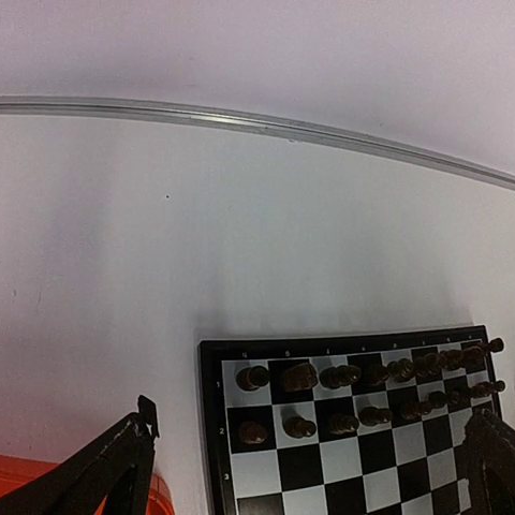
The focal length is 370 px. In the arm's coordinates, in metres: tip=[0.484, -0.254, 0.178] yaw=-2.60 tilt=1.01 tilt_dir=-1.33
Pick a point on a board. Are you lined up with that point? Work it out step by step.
Board: pixel (399, 467)
Where the gripper would land if lowered straight down: (211, 431)
Offset right in the picture ≈ 0.147 m
Offset up in the picture ≈ -0.030 m
Picture right, in the arm's axes = (cos(yaw), sin(yaw)) = (cos(-2.60), sin(-2.60)) = (-0.857, -0.516)
Picture up, in the arm's axes = (-sin(yaw), cos(yaw)) = (0.516, -0.857)
Move = offset right · picture right + offset up · picture up = 0.147 · (-0.857, -0.516) + (-0.030) · (0.516, -0.857) = (-0.141, -0.050) m
Goal = tip + move = (0.484, -0.254) + (-0.141, -0.050) = (0.343, -0.304) m
Distance to move = √((-0.141)² + (-0.050)²) = 0.150 m
Lined up (within 0.02 m)? 0.150 ≥ 0.02, so no
